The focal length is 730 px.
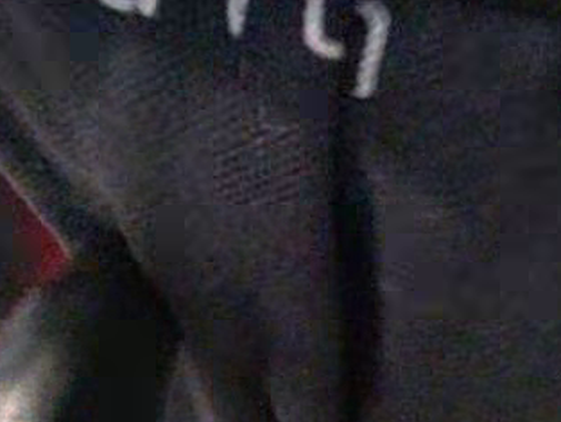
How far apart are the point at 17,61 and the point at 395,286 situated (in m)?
0.044

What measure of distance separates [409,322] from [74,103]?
0.041 meters

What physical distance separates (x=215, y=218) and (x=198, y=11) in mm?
19

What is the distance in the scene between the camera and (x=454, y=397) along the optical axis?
3.27 inches

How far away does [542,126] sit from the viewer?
0.066 m

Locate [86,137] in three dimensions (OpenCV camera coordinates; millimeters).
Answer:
(-19, -7, 74)

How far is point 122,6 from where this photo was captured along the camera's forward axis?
69 mm

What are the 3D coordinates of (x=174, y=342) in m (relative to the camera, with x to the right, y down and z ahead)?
(-0.012, 0.016, 0.085)

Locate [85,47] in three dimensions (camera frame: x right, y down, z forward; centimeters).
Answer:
(-1.8, -1.5, 7.2)

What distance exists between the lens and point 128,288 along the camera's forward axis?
0.250ft

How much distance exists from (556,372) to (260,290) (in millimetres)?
36

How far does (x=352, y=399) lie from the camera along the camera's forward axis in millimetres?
88

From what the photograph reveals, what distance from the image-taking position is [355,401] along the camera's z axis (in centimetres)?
8.8

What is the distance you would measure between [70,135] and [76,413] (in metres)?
0.027

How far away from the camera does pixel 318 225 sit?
0.227 ft

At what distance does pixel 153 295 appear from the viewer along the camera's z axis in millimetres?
80

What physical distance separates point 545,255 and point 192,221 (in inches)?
1.43

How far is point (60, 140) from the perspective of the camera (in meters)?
0.073
